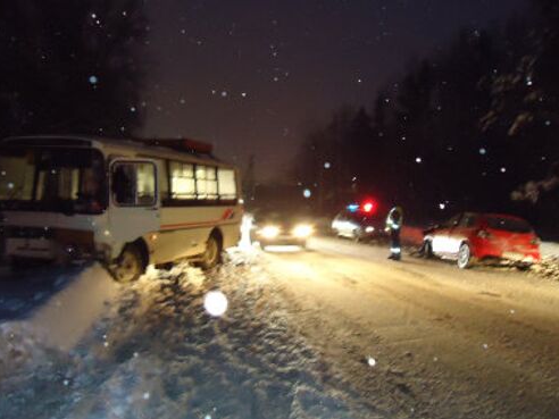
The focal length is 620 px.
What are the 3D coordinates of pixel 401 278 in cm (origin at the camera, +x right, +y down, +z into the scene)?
(289, 164, 1455)

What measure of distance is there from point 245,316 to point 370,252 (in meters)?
13.3

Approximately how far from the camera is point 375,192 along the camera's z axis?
74.1 metres

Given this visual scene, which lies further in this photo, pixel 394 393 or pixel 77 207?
pixel 77 207

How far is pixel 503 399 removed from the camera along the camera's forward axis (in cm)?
589

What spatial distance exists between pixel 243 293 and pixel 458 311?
13.1ft

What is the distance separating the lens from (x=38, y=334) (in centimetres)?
704

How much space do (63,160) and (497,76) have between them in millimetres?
27397

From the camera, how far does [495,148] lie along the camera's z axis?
46.8m

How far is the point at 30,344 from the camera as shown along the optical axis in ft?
22.2

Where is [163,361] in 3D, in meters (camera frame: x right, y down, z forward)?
(-1.29, 1.69, 6.90)

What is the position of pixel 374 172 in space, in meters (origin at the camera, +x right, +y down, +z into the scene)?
(11.79, -4.66, 76.57)

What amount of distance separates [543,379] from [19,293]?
7045 mm

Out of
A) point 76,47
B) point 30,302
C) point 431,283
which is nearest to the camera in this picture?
point 30,302

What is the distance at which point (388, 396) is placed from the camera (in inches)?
232

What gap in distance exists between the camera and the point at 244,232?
35897mm

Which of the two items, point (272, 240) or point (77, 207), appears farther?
point (272, 240)

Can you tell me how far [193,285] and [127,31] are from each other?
27.1 meters

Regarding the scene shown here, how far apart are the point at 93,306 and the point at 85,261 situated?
1841 mm

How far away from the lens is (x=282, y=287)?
12.7 meters

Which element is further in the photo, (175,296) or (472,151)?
(472,151)

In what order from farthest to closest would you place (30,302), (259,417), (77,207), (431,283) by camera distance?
(431,283) → (77,207) → (30,302) → (259,417)

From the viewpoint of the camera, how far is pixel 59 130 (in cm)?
2712
